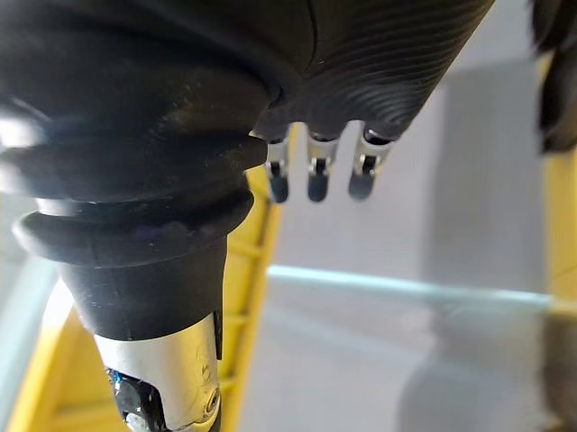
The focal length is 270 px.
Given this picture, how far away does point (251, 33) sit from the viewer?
48mm

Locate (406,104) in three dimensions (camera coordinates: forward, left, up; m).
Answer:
(0.094, -0.043, 0.042)

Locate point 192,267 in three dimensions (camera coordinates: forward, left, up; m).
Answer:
(0.078, 0.025, -0.011)

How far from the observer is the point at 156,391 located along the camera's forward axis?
0.297 ft

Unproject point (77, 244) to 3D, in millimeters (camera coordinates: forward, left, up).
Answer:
(57, 42, -3)

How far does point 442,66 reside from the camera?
0.253ft

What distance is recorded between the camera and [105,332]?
3.14 inches

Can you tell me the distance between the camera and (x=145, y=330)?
0.270 feet

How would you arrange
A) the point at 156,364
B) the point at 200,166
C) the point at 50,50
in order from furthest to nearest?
the point at 156,364 > the point at 200,166 > the point at 50,50

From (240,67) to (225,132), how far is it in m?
0.014

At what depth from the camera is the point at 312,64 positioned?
7.0 cm

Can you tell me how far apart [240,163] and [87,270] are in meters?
0.046

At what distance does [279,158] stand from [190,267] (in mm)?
93

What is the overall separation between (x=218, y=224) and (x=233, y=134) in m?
0.022

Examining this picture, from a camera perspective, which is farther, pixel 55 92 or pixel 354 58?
pixel 354 58

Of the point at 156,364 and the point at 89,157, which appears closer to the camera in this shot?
the point at 89,157

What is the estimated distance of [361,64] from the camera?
74mm

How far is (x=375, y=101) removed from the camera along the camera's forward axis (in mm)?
92

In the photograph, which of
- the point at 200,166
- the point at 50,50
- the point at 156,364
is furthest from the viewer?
the point at 156,364

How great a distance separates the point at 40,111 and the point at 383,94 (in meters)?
0.088

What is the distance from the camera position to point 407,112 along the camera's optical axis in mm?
98

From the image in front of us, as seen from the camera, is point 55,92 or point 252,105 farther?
point 252,105

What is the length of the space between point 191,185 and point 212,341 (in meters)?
0.064
